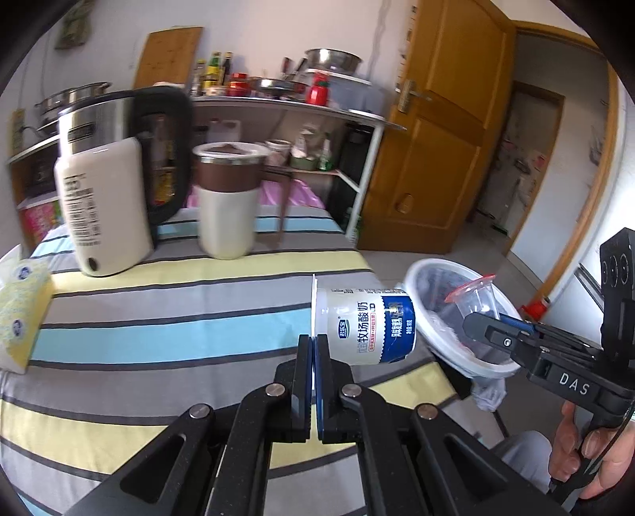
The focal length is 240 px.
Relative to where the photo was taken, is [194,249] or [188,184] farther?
[194,249]

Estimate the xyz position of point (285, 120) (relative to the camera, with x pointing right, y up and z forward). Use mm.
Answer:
(-152, 832, 1097)

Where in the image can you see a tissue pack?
(20,313)

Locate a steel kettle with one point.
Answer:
(118, 158)

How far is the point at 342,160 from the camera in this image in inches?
47.37

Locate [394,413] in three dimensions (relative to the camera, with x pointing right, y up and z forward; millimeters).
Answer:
(27, -46, 70)

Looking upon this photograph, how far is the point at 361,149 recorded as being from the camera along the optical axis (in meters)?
1.099

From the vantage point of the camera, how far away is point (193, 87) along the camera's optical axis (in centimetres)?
79.7

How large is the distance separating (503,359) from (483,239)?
2539 millimetres

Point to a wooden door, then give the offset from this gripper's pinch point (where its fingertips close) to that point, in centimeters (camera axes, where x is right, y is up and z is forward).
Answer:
[444, 139], offset (69.4, 77.6, 88.6)

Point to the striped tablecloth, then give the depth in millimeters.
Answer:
(158, 329), 199 millimeters

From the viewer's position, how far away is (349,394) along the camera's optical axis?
2.92 inches

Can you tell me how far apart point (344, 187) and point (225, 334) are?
3.798 ft

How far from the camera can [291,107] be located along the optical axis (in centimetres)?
75.4

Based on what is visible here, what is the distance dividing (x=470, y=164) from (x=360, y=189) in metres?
0.820

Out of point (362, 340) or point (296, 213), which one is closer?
point (362, 340)

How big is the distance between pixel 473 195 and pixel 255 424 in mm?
1759

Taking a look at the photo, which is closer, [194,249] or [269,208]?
[194,249]

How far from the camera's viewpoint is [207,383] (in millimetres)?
174

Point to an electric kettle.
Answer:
(103, 210)

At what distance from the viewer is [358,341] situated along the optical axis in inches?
5.11

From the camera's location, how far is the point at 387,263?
134.2 cm
